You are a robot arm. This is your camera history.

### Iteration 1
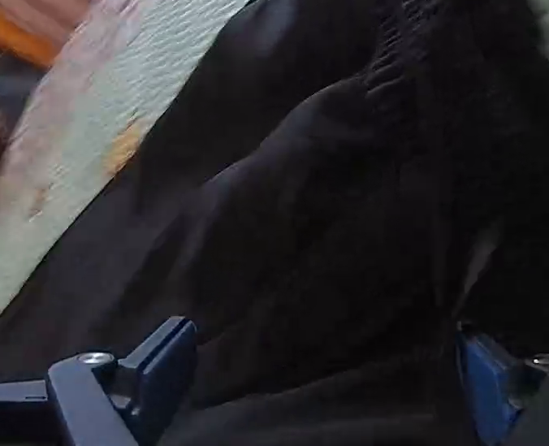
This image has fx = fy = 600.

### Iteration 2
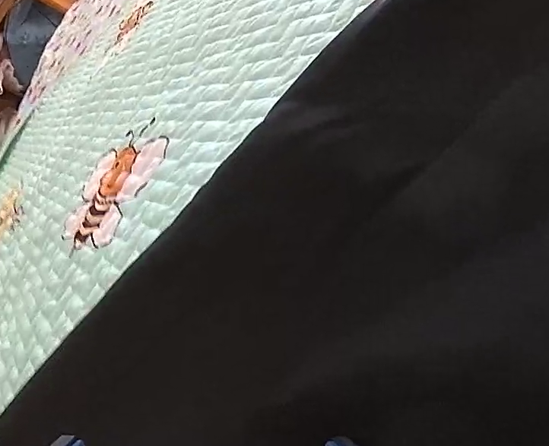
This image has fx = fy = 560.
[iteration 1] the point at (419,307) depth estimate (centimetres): 18.1

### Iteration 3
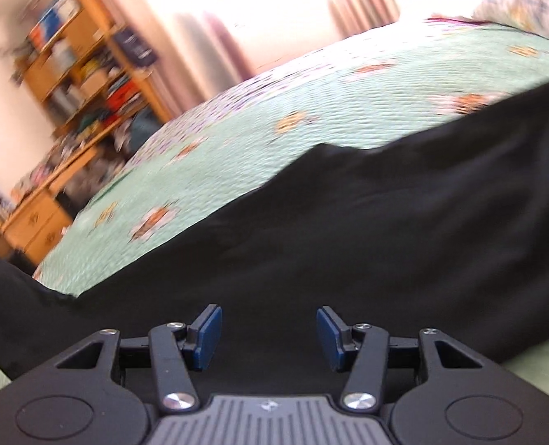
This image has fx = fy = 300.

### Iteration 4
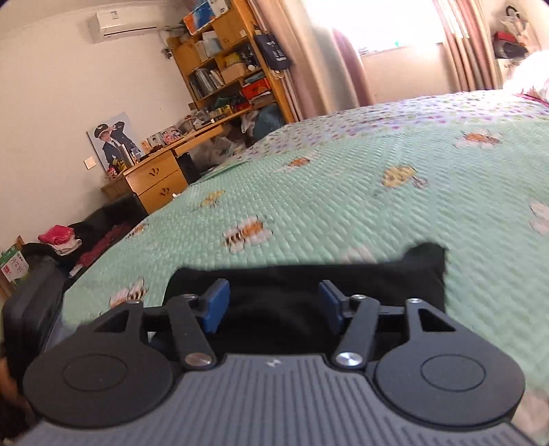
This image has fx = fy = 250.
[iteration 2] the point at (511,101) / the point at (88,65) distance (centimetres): 75.9
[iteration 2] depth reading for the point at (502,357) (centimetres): 12.5
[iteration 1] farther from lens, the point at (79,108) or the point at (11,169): point at (11,169)
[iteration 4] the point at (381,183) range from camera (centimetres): 47.8
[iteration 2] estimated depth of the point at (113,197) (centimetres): 39.8
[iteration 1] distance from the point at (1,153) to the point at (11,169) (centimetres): 113.8
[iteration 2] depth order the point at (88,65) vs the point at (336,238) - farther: point at (88,65)
